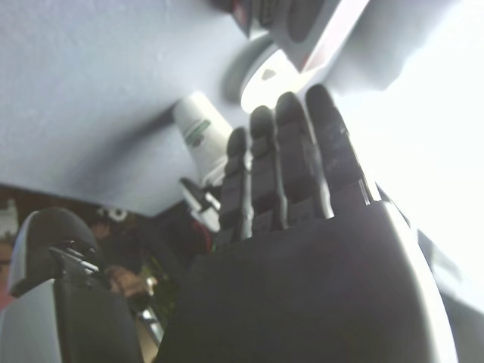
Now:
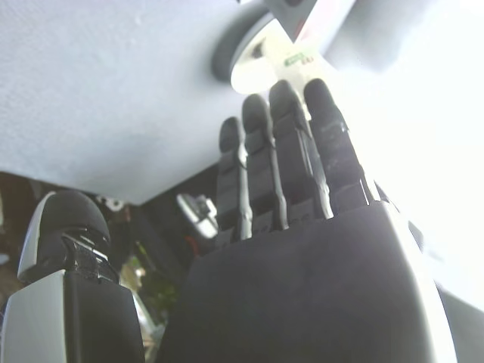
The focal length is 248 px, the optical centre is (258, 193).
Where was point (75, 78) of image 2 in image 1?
[103, 107]
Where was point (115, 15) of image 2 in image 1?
[141, 55]
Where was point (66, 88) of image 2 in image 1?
[96, 116]
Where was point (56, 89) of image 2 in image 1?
[87, 118]
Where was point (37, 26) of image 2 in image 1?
[75, 68]
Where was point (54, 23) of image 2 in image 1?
[89, 64]
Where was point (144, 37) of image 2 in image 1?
[164, 70]
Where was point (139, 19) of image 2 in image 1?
[161, 56]
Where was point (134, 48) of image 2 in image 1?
[156, 80]
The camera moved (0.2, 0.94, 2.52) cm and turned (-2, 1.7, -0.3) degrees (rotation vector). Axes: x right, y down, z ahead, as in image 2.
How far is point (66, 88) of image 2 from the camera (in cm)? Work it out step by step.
Match in image 1: (96, 116)
Lens distortion: small
Corrected for the turn = (96, 116) rotated by (2, -1.7, 0.3) degrees = (84, 104)
Disparity in x = 84 − 66 = 18 px
Pixels from centre = 84 − 258 = -174 px
Depth = (focal length × move right − pixels from centre × move ahead) / disparity = (248 × 0.2 − (-174) × 2.52) / 18 = (49.6 − (-438.48)) / 18 = 488.08 / 18 = 27.1 cm
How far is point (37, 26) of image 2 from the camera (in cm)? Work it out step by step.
Match in image 1: (75, 68)
Lens distortion: too large to triangulate
Depth ≈ 19.1 cm
